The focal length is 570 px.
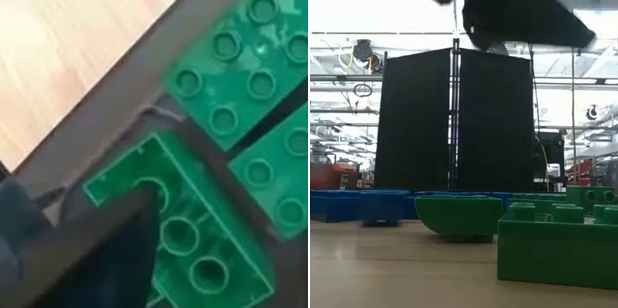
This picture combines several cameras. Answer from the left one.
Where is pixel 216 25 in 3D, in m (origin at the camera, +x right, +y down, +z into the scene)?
(0.018, -0.037, 0.158)

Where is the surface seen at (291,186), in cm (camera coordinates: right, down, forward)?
(4.3, 1.0, 17.1)

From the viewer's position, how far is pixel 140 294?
0.321 feet

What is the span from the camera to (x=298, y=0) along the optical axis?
0.506 ft

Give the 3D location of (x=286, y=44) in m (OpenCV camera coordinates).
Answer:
(0.038, -0.031, 0.156)

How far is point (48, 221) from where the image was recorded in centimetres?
22.5

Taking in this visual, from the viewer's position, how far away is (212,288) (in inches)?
7.10

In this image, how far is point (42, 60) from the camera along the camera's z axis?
21.5 centimetres

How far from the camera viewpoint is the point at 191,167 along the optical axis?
0.604 feet

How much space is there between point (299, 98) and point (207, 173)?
0.041 m

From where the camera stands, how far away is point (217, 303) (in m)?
0.183

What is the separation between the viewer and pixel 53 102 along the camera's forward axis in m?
0.217

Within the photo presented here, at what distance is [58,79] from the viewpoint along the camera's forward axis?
0.215m
